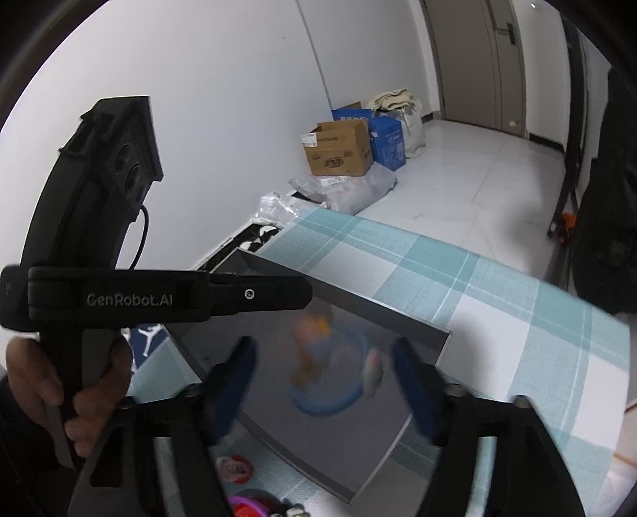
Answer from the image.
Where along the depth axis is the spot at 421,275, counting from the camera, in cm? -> Around 21.9 cm
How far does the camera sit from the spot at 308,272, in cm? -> Around 25.6 cm
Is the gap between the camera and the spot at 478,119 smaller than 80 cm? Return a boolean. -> False
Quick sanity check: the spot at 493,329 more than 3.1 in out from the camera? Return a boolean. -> True
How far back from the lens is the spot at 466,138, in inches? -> Around 57.0 in
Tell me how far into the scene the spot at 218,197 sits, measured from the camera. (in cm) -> Around 89.4 cm
